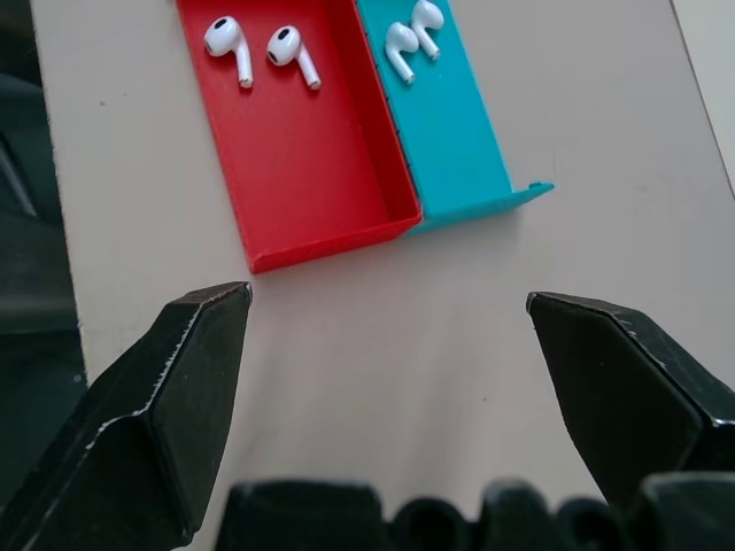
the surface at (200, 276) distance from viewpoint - 18.9 cm
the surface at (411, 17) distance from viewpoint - 23.6 cm
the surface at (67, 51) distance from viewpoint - 19.2 cm
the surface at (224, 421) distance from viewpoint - 8.2 cm
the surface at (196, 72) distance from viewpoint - 20.4 cm
